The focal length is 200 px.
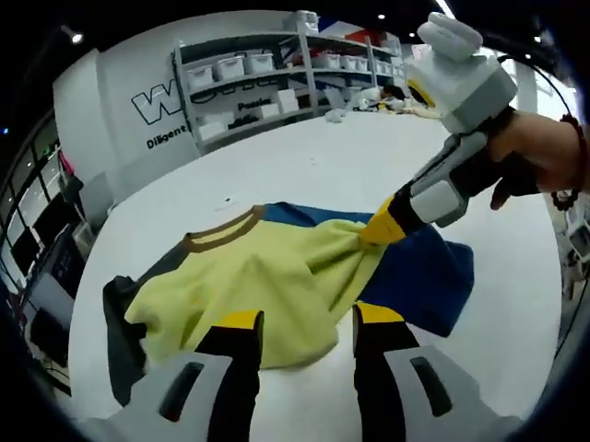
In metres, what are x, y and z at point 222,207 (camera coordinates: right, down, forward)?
(-0.146, -0.025, 0.354)

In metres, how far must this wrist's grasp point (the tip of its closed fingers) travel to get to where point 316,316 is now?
0.034

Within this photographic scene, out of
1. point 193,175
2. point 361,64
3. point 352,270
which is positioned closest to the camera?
point 352,270

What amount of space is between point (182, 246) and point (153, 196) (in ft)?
1.398

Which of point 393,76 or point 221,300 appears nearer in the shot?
point 221,300

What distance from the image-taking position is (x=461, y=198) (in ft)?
0.285

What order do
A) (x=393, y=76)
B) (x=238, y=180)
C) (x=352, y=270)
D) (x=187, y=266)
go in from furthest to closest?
(x=393, y=76)
(x=238, y=180)
(x=187, y=266)
(x=352, y=270)

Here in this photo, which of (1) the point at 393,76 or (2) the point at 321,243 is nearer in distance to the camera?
(2) the point at 321,243

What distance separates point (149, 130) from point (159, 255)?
2351 millimetres

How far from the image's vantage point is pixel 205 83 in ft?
4.670

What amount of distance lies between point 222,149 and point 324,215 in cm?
74.7

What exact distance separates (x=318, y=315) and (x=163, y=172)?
0.998 meters

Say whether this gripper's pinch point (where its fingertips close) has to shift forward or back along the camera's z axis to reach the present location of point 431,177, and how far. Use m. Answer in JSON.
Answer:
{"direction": "back", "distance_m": 0.026}

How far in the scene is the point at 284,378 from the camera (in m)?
0.115

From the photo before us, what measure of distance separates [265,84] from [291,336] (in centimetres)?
300.6

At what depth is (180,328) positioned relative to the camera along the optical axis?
0.413ft

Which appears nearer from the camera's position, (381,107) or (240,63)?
(381,107)

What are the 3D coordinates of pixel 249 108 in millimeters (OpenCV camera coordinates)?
(-688, -1554, 2323)

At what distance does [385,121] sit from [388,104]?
1.481 ft

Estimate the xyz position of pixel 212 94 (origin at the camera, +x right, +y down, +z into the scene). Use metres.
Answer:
(-1.105, -1.612, 1.936)

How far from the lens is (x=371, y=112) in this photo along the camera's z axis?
107.3 centimetres

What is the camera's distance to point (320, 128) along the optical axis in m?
0.791

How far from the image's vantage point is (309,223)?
26.2 cm

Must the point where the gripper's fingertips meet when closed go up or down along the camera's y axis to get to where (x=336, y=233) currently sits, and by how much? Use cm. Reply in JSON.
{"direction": "up", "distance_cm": 3.8}

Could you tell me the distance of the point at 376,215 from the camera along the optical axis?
146mm

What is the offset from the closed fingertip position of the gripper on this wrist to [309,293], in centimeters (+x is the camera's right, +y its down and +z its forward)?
(1.1, 0.7, 2.3)

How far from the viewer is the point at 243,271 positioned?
0.162 m
